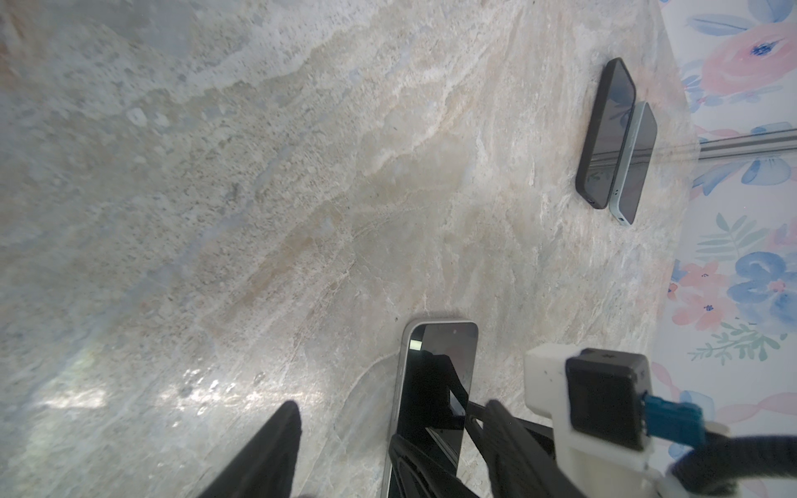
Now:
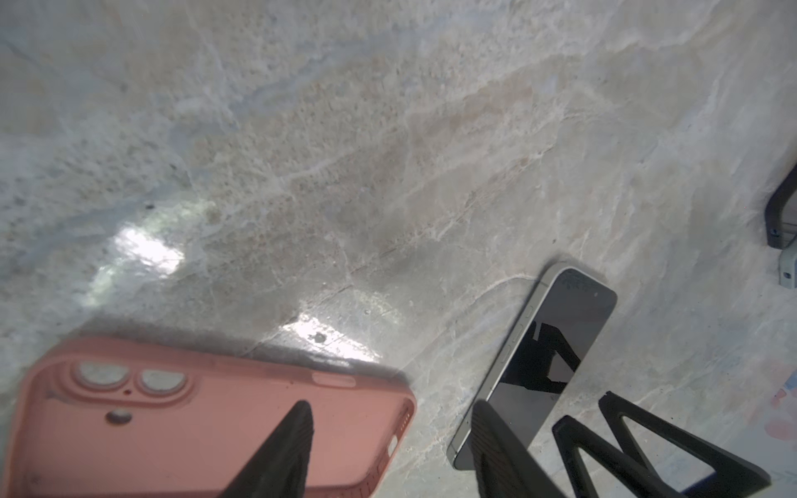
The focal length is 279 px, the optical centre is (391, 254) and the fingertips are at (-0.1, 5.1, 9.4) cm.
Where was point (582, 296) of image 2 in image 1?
[442, 337]
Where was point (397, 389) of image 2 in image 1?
out of view
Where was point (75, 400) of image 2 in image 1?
out of view
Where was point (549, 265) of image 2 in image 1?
[401, 336]
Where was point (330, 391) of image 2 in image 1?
out of view
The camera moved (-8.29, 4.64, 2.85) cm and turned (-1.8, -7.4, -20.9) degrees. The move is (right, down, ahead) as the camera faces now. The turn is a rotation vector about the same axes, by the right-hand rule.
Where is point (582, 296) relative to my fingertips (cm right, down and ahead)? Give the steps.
Same point in image 1: (442, 337)
Lens distortion: small
Without the rotation = (442, 337) rotated by (1.8, 7.4, 20.9) degrees = (446, 349)
Shift in x = 446 - 582 = -136 px
Pixels from centre = 446 - 391 = 55 px
Depth = (focal length · move right - pixels from centre · move ahead) / shift = (279 · (-8.29) - 55 · 2.85) / (-136) = (-2312.91 - 156.75) / (-136) = -2469.66 / (-136) = 18.2 cm
Right of the camera ≈ 12.6 cm
Down from the camera ≈ 2.6 cm
From the fingertips = (right, down, depth) - fingertips = (12.6, 2.6, 18.2) - (-0.1, 5.1, 9.4) = (12.7, -2.5, 8.8) cm
Would closing now pinch that exact spot? no
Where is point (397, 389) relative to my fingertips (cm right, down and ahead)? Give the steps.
Same point in image 1: out of view, so can't triangulate
Estimated depth ≈ 14.6 cm
Right of the camera ≈ 0.3 cm
Down from the camera ≈ 6.6 cm
From the fingertips = (right, down, depth) - fingertips = (0.3, 6.6, 14.6) - (-0.1, 5.1, 9.4) = (0.4, 1.5, 5.2) cm
Would closing now pinch that exact spot? no
